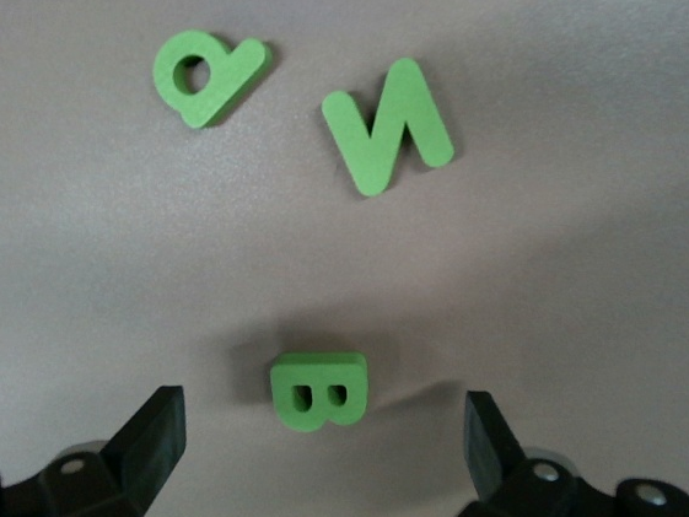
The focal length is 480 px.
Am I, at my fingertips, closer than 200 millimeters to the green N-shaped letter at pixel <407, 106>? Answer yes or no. Yes
